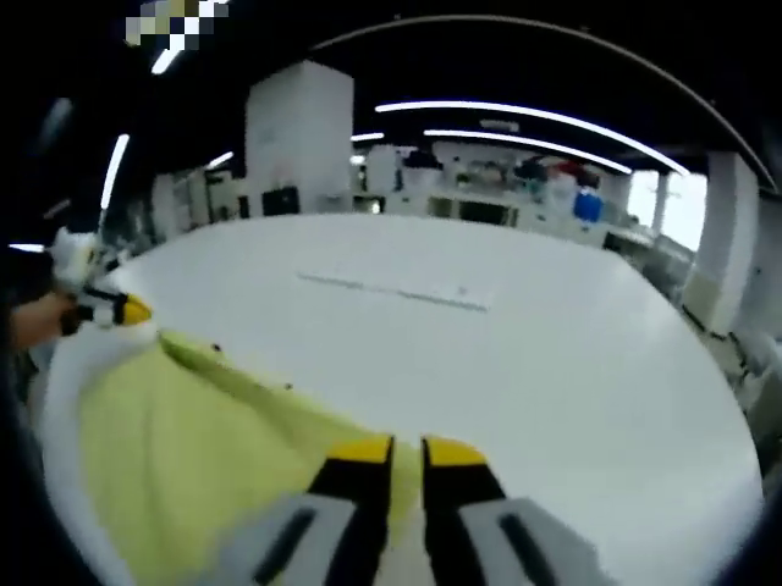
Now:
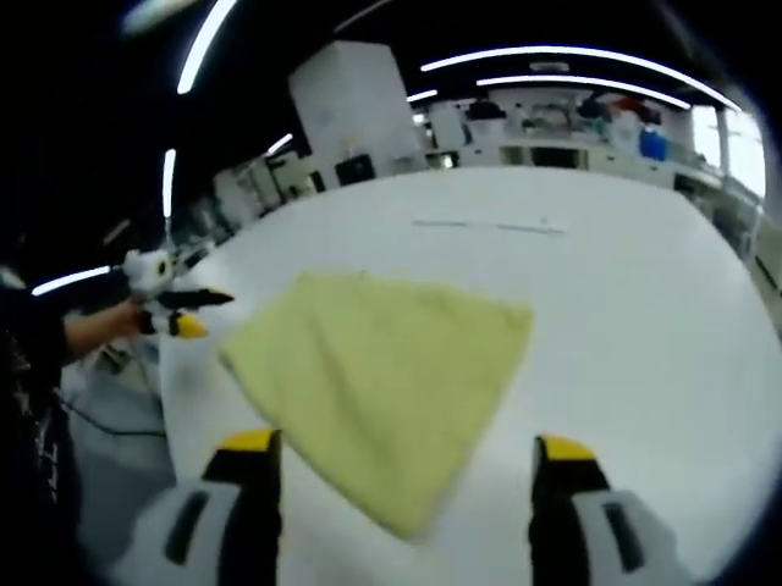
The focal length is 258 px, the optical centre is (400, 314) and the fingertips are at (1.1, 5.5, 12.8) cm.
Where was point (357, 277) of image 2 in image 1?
[209, 354]
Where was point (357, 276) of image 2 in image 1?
[209, 351]
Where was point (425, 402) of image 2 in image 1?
out of view
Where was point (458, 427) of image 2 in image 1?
out of view
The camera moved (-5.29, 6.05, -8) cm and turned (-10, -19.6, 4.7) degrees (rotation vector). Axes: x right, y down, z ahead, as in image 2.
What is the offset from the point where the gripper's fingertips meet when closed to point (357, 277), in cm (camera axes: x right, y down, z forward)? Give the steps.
Match in image 1: (209, 354)
Lens distortion: too large to triangulate
Depth by eye ≈ 35.0 cm
Right of the camera ≈ -6.0 cm
Down from the camera ≈ -5.0 cm
Offset = (right, down, depth) - fingertips = (-6.0, -5.0, 35.0) - (1.1, 5.5, 12.8) = (-7.1, -10.5, 22.2) cm
Between the fingers? no
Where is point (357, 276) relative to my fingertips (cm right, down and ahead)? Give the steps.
Match in image 1: (209, 351)
Lens distortion: too large to triangulate
Depth by eye ≈ 35.3 cm
Right of the camera = (x - centre x) · depth / focal length = (357 - 400) · 35.3 / 258 = -5.9 cm
Down from the camera = (y - centre y) · depth / focal length = (276 - 314) · 35.3 / 258 = -5.2 cm
Offset = (right, down, depth) - fingertips = (-5.9, -5.2, 35.3) - (1.1, 5.5, 12.8) = (-7.0, -10.7, 22.5) cm
Between the fingers? no
